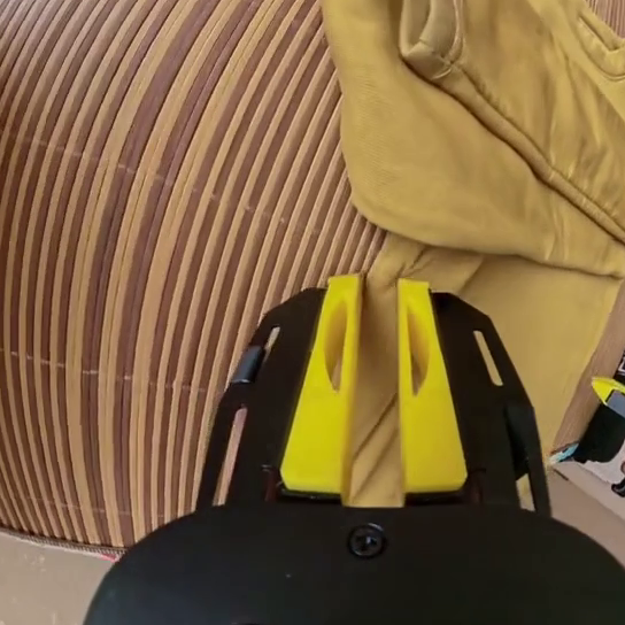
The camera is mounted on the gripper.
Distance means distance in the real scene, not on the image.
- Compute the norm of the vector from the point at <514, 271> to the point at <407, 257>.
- 148 mm or so.
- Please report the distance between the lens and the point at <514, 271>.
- 265 mm, roughly.
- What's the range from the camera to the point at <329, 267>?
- Its depth is about 192 mm.
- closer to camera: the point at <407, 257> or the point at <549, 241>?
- It's the point at <407, 257>.
